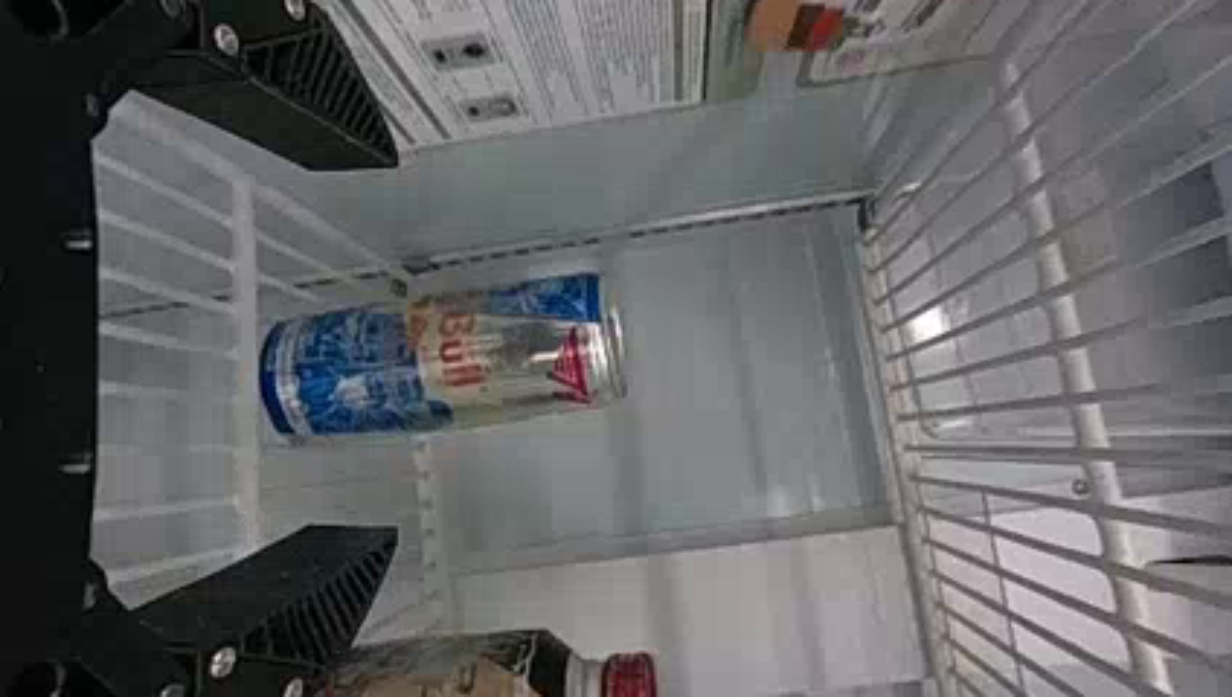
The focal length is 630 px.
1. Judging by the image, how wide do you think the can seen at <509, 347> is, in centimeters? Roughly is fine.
5
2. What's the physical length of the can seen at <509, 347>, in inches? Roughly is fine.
5
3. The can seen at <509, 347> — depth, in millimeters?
224
